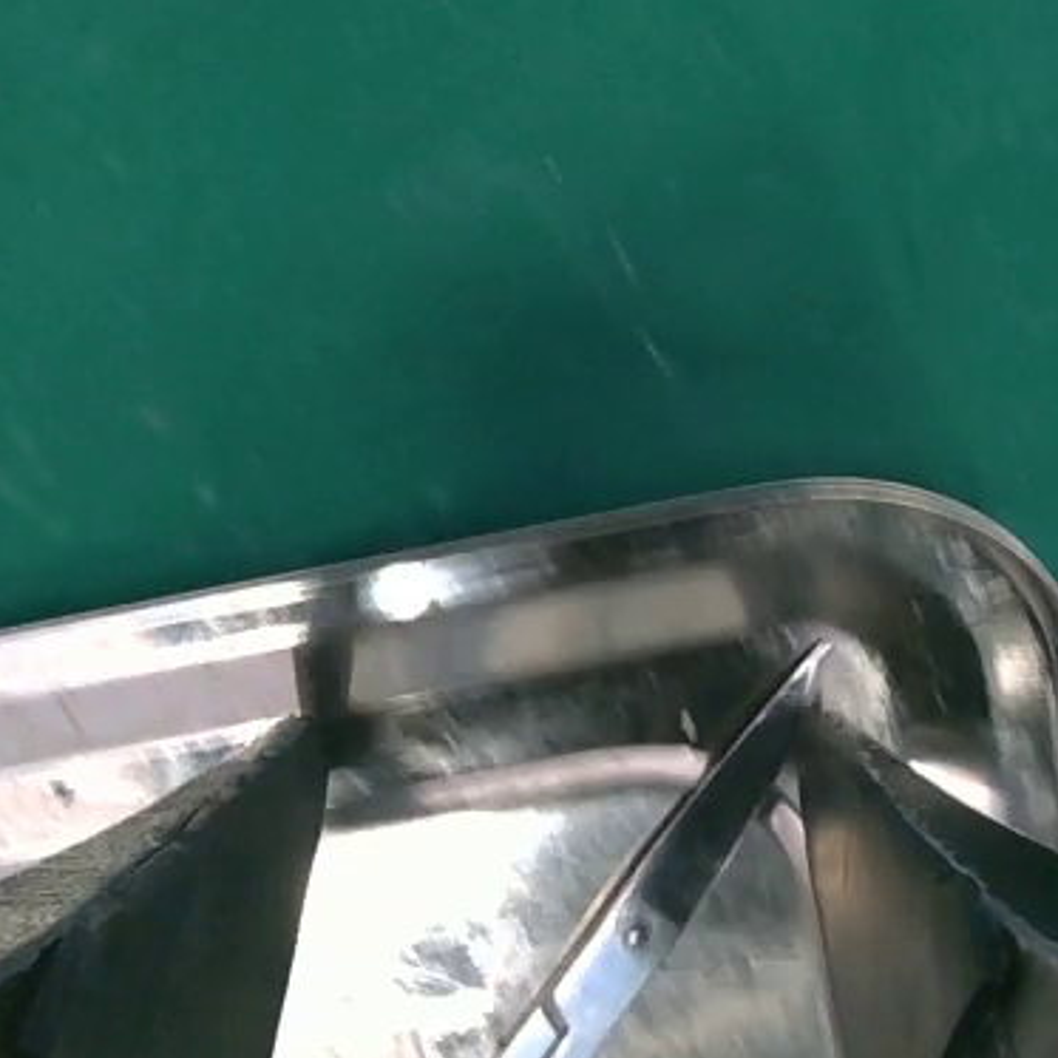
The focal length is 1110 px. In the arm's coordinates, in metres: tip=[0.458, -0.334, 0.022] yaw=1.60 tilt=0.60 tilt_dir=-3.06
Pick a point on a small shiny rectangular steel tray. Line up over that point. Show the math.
Small shiny rectangular steel tray: pixel (523, 685)
Spot straight below the gripper: (565, 723)
Error right in the picture ~ -0.005 m
Error up in the picture ~ 0.006 m
Picture right, in the arm's axes = (cos(yaw), sin(yaw)) = (cos(1.60), sin(1.60)) = (-0.029, 1.000)
Picture up, in the arm's axes = (-sin(yaw), cos(yaw)) = (-1.000, -0.029)
Move = error right * picture right + error up * picture up = -0.005 * (-0.029, 1.000) + 0.006 * (-1.000, -0.029) = (-0.006, -0.005) m
New position = tip + move = (0.458, -0.334) + (-0.006, -0.005) = (0.452, -0.339) m
Distance to move = sqrt((-0.006)**2 + (-0.005)**2) = 0.008 m
Lined up to begin with (within 0.02 m)? 0.008 < 0.02, so yes
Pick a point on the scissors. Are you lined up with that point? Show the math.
Scissors: pixel (636, 920)
Spot straight below the gripper: (565, 723)
Error right in the picture ~ 0.010 m
Error up in the picture ~ -0.029 m
Picture right, in the arm's axes = (cos(yaw), sin(yaw)) = (cos(1.60), sin(1.60)) = (-0.029, 1.000)
Picture up, in the arm's axes = (-sin(yaw), cos(yaw)) = (-1.000, -0.029)
Move = error right * picture right + error up * picture up = 0.010 * (-0.029, 1.000) + (-0.029) * (-1.000, -0.029) = (0.029, 0.011) m
New position = tip + move = (0.458, -0.334) + (0.029, 0.011) = (0.487, -0.323) m
Distance to move = sqrt(0.029**2 + 0.011**2) = 0.031 m
Lined up (within 0.02 m)? 0.031 >= 0.02, so no
